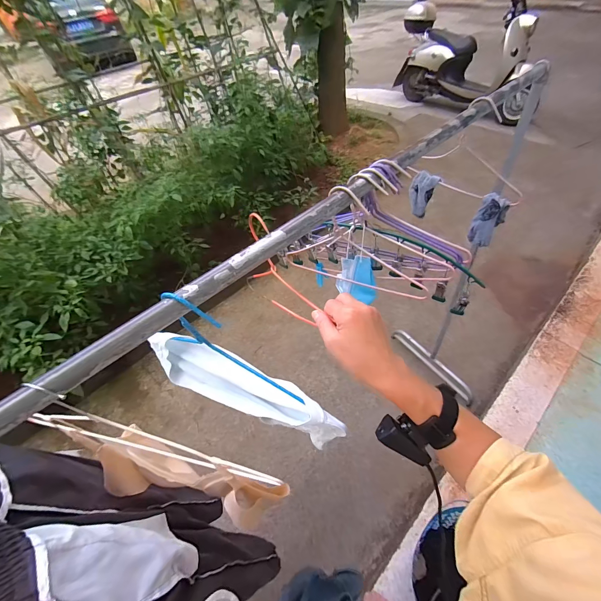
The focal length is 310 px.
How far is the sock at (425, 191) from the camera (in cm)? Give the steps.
Edges: (432, 174), (413, 215)
Physical span ≈ 11.2 cm
Span in the image = √((432 − 413)² + (215 − 174)²) = 45 px
Distance = focal length × physical span / span in the image = 310 × 11.2 / 45 = 77.2 cm
